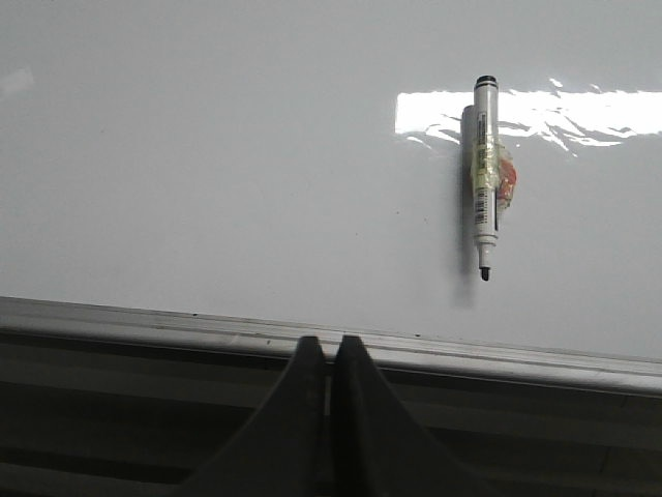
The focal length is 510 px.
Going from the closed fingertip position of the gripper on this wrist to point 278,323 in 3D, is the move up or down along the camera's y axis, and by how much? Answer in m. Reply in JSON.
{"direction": "down", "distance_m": 0.026}

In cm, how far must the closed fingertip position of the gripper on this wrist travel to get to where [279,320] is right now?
20.2

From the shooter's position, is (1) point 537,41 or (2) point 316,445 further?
(1) point 537,41

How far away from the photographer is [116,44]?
1.228 feet

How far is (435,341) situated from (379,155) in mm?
127

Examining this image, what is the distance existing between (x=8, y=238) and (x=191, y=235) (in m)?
0.116

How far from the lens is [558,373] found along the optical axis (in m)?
0.302

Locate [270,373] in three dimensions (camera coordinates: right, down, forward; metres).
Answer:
(-0.037, 0.088, 0.311)

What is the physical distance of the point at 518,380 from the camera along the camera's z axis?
11.90 inches

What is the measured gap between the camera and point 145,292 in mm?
319

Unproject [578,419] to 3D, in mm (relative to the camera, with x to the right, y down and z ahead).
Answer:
(152, 118, 316)

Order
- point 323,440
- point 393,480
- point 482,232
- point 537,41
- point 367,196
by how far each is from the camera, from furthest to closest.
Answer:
point 537,41 > point 367,196 > point 482,232 > point 323,440 > point 393,480

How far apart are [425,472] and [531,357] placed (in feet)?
0.877

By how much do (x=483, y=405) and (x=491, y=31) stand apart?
262 millimetres

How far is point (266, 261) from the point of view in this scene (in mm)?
325

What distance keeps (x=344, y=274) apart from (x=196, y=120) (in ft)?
0.493

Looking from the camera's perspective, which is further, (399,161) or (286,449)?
(399,161)

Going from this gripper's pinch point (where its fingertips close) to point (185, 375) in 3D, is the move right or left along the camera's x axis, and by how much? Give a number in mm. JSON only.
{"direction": "left", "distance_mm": 89}

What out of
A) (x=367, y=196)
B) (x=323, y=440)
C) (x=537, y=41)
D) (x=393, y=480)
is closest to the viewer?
(x=393, y=480)

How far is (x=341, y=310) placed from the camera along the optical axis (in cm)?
31.6

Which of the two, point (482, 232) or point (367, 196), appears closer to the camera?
point (482, 232)

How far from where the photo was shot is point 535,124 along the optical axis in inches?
13.97

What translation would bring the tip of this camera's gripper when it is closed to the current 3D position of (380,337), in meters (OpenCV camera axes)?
(0.030, 0.033, 0.194)

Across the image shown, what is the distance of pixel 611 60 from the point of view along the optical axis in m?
0.370

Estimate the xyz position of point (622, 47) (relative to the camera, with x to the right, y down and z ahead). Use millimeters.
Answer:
(210, -131, 373)

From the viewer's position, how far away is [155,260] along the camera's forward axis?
1.067 ft

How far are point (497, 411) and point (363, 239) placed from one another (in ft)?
0.437
